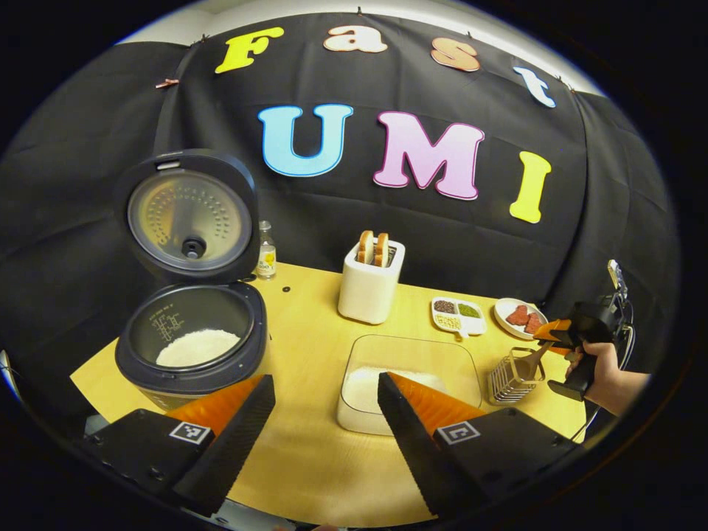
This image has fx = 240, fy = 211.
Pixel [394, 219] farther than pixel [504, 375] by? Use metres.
0.409
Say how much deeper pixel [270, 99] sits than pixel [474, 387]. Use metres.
0.274
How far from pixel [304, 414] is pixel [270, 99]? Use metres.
1.065
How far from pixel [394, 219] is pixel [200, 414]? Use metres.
0.774
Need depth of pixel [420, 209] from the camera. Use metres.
0.749
